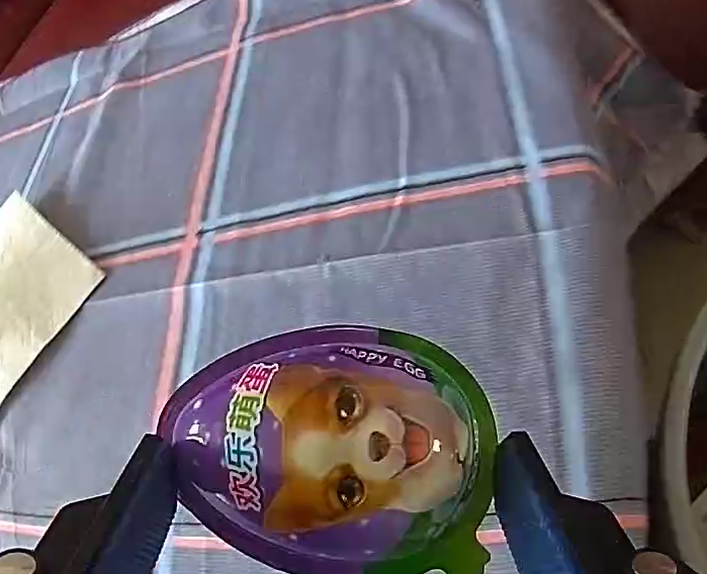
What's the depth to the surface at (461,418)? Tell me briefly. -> 109 millimeters from the camera.
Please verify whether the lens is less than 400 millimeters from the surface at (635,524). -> yes
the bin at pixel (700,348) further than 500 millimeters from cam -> no
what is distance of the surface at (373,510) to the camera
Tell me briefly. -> Depth: 99 millimeters.
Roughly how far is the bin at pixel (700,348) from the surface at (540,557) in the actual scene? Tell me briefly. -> The distance is about 207 millimeters.
